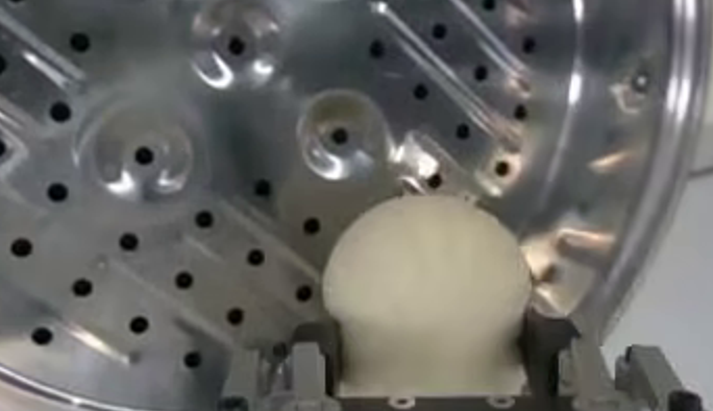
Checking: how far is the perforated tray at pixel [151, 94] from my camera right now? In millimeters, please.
246 millimeters
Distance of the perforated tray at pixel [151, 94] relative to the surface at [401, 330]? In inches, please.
4.7 inches
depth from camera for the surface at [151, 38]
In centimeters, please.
24.3 centimeters
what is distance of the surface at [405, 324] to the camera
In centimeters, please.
21.7 centimeters
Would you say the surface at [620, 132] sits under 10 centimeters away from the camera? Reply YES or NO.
NO
